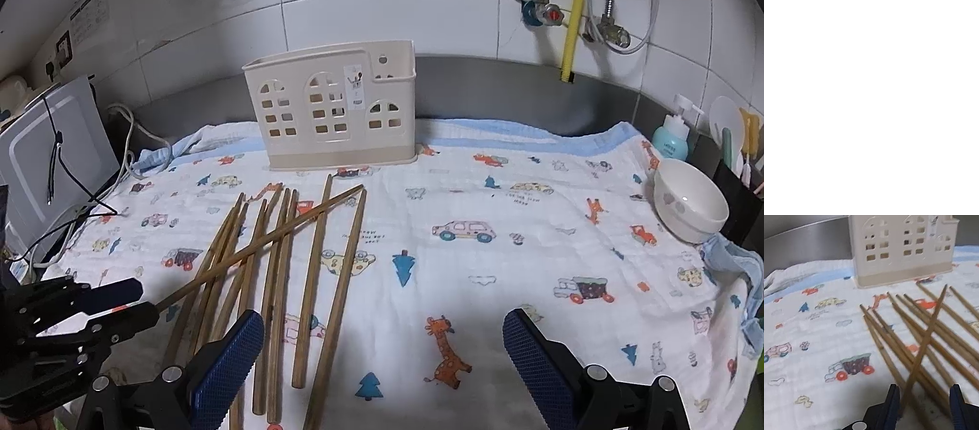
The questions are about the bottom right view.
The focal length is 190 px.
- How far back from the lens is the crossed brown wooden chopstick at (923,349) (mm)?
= 202
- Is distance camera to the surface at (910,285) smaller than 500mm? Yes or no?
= Yes
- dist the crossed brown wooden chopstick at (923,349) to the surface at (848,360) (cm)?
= 8.3
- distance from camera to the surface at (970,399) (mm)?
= 149
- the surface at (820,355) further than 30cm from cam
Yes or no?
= No
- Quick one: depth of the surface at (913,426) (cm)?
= 14.0
